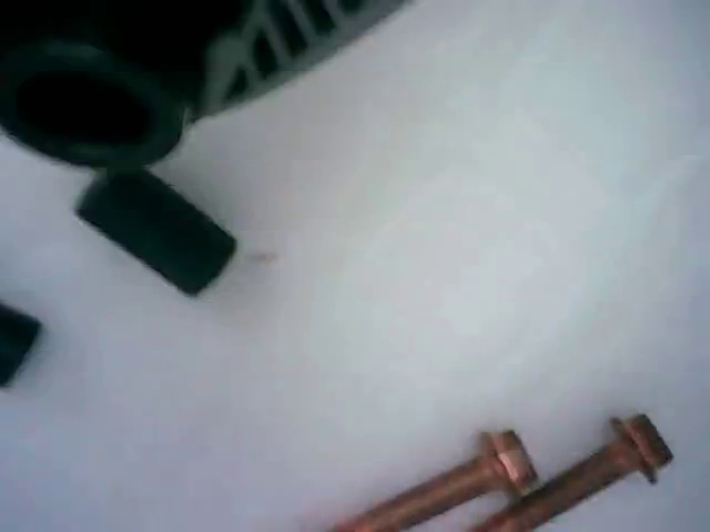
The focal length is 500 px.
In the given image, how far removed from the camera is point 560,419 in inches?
9.34

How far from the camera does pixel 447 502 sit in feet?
0.736

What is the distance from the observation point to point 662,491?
0.744 feet

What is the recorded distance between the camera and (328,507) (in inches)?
8.92

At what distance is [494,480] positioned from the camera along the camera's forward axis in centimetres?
22.7

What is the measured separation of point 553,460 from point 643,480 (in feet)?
0.137

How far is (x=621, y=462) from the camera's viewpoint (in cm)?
22.8

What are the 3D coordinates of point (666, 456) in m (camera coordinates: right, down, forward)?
(0.143, 0.089, 0.227)

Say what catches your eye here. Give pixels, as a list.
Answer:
- black sleeve (83, 104)
- loose sleeve (156, 232)

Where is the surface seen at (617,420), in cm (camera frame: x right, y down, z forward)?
(12.5, 7.6, 23.6)

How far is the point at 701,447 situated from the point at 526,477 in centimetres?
8.5

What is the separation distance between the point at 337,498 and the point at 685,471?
0.159 meters

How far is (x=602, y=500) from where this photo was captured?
0.743ft

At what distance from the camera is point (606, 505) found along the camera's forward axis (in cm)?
22.6
